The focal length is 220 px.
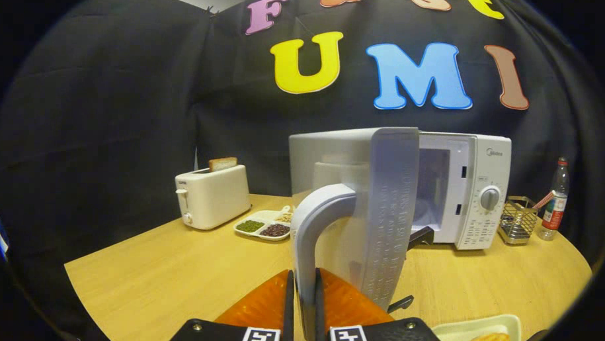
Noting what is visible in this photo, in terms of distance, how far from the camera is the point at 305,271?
0.115m

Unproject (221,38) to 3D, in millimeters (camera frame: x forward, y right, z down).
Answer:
(869, -416, -800)

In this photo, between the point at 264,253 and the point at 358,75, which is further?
the point at 358,75

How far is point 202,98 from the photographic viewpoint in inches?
35.91

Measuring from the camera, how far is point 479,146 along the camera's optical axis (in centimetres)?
25.3

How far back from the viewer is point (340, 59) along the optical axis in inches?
26.50

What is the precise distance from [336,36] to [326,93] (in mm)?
281

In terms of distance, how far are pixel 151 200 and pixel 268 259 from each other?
655 millimetres

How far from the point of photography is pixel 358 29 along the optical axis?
630 millimetres

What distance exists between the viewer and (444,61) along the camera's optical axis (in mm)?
513

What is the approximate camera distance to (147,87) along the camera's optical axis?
673 mm

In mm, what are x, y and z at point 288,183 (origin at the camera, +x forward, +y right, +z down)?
(809, -52, 56)

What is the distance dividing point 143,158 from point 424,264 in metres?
0.966

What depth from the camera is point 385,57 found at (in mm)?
603

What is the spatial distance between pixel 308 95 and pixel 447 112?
1.570 feet

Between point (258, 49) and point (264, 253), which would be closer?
point (264, 253)

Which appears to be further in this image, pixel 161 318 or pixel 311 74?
pixel 311 74
